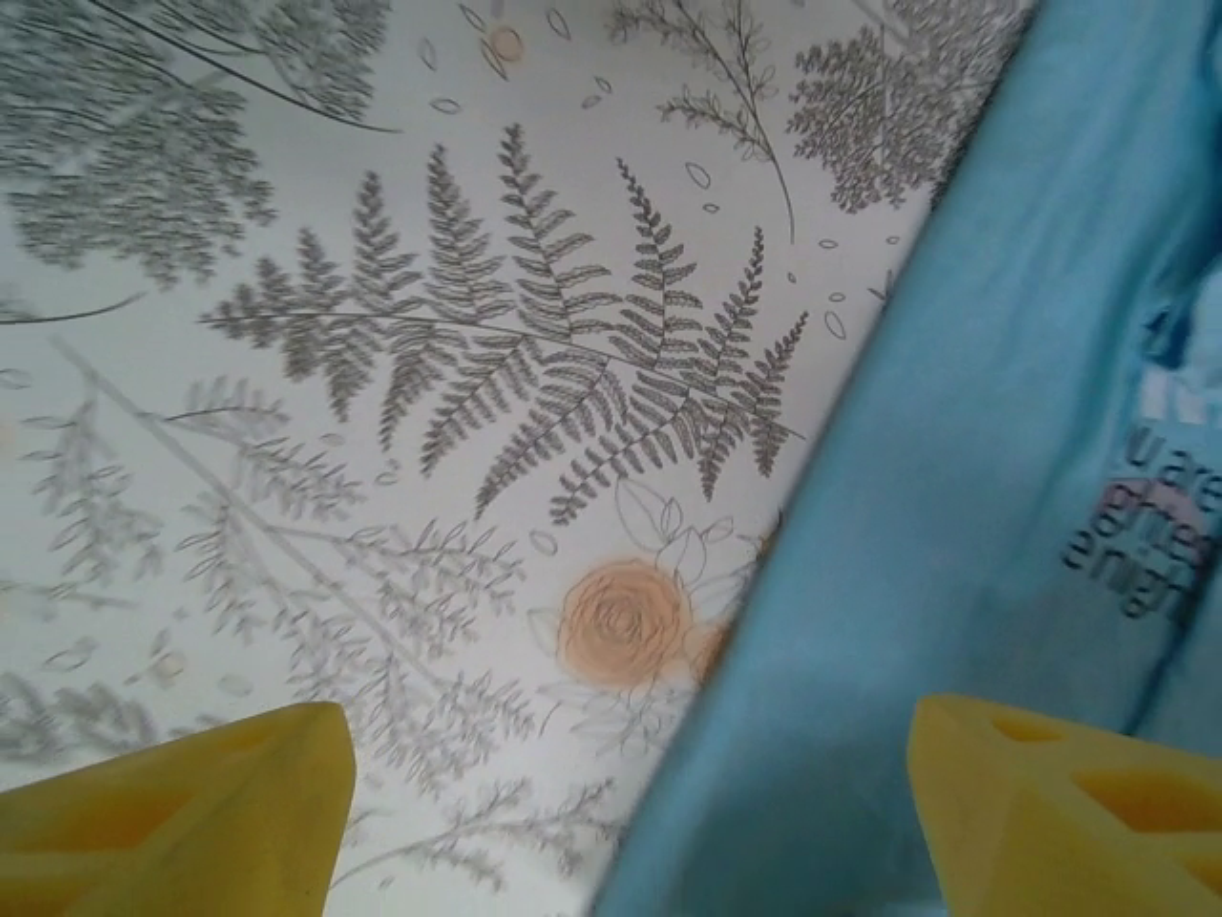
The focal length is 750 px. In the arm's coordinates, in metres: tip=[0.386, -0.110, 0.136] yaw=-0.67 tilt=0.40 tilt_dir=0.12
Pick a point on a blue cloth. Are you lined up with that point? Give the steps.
Blue cloth: at (999, 535)
Going straight down, the gripper lands at: (505, 517)
Error right in the image ~ 0.152 m
Error up in the image ~ -0.015 m
Image right, in the arm's axes = (cos(yaw), sin(yaw)) = (cos(-0.67), sin(-0.67)) = (0.784, -0.621)
Image up, in the arm's axes = (-sin(yaw), cos(yaw)) = (0.621, 0.784)
Move = error right * image right + error up * image up = 0.152 * (0.784, -0.621) + (-0.015) * (0.621, 0.784) = (0.110, -0.106) m
New position = tip + move = (0.386, -0.110) + (0.110, -0.106) = (0.496, -0.216) m
Length of the move = sqrt(0.110**2 + (-0.106)**2) = 0.153 m
Lined up (within 0.02 m)? 0.153 >= 0.02, so no
